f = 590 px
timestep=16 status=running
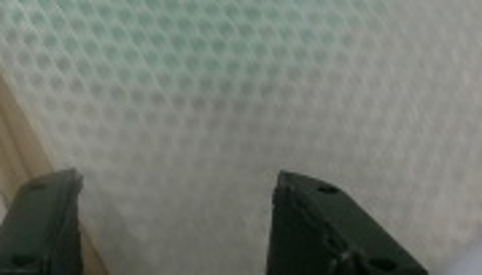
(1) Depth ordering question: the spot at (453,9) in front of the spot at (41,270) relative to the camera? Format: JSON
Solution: {"value": false}
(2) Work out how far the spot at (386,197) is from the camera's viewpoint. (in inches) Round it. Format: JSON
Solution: {"value_in": 6}
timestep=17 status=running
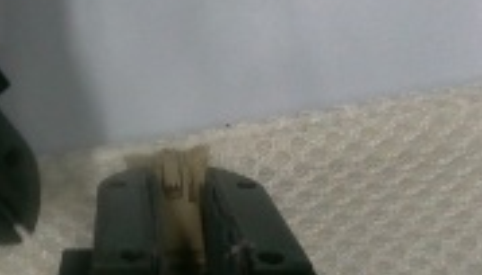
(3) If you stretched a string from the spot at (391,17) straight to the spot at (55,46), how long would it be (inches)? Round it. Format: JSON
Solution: {"value_in": 3}
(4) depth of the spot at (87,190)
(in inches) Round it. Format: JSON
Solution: {"value_in": 5}
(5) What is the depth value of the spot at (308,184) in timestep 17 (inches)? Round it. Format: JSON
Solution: {"value_in": 5}
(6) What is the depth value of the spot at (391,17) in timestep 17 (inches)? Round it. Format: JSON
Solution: {"value_in": 5}
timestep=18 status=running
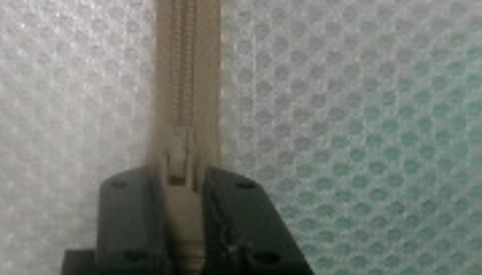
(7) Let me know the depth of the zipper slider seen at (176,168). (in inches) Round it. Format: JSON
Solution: {"value_in": 4}
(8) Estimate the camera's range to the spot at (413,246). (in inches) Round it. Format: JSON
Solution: {"value_in": 5}
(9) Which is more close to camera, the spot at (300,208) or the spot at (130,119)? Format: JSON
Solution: {"value": "spot at (130,119)"}
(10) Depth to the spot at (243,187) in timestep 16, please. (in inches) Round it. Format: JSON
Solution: {"value_in": 5}
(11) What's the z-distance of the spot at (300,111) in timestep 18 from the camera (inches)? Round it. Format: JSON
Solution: {"value_in": 5}
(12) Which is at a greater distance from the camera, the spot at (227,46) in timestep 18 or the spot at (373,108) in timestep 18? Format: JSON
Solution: {"value": "spot at (373,108) in timestep 18"}
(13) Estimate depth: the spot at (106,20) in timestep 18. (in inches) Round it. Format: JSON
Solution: {"value_in": 4}
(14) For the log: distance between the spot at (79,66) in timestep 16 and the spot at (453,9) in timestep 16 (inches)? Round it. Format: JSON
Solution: {"value_in": 4}
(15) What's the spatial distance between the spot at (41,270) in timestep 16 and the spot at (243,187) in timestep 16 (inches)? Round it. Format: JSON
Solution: {"value_in": 3}
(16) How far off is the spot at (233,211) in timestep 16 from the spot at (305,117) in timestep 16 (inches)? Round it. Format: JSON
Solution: {"value_in": 1}
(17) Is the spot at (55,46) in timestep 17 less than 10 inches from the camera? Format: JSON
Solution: {"value": true}
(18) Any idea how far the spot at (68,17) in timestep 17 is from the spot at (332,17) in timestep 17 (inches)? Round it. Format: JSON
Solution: {"value_in": 2}
